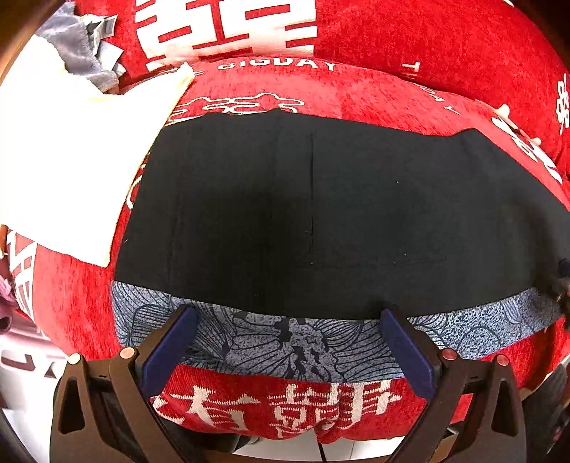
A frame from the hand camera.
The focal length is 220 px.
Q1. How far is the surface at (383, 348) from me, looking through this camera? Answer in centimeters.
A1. I'd estimate 10.3 centimeters.

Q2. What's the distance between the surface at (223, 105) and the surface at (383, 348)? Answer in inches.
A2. Straight line: 10.5 inches.

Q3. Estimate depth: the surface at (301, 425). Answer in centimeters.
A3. Roughly 11.7 centimeters.

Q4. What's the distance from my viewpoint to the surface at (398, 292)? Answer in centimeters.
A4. The depth is 11.2 centimeters.

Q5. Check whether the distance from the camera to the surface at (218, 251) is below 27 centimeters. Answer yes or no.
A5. Yes

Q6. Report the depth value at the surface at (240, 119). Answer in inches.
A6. The depth is 5.9 inches.

